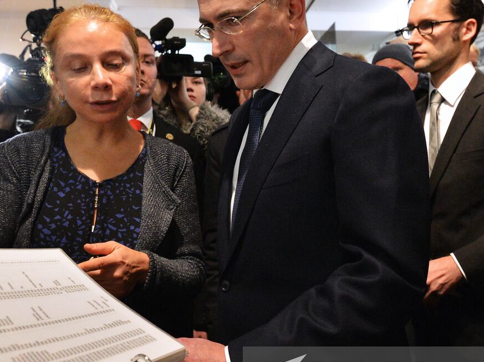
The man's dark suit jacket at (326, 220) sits 77.1cm from the camera.
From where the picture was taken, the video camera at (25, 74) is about 151.6cm away.
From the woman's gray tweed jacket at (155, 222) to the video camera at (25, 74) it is 80.4cm.
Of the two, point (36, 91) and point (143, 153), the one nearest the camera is point (143, 153).
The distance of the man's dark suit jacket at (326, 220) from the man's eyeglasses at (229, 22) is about 34.4cm.
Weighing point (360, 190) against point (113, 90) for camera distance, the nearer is point (360, 190).
